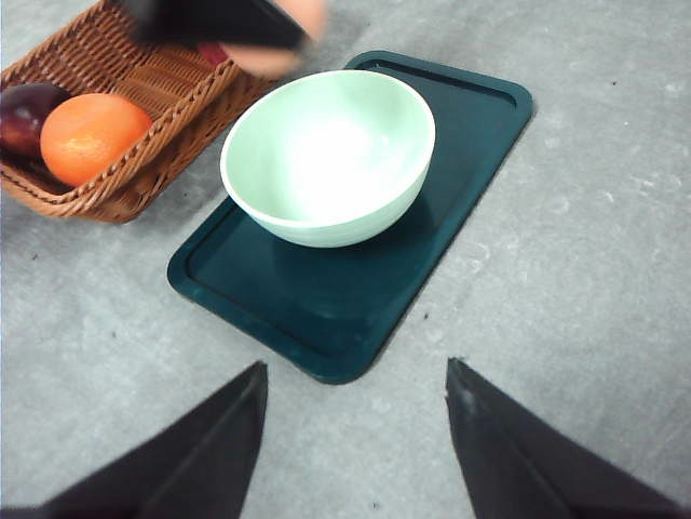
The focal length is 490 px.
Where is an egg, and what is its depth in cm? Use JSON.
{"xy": [282, 60], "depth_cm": 26.5}
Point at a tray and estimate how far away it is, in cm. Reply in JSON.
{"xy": [325, 307], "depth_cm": 30.4}
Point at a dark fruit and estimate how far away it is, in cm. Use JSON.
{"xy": [27, 103], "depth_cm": 36.3}
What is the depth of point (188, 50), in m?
0.473
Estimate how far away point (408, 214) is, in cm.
33.3
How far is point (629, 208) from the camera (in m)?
0.312
